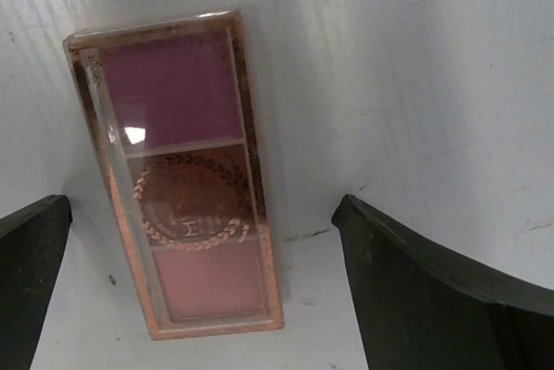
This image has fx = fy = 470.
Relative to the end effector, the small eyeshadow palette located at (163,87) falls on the left.
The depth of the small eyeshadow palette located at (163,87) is 13.1 cm.
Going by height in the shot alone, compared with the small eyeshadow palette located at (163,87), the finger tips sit lower.
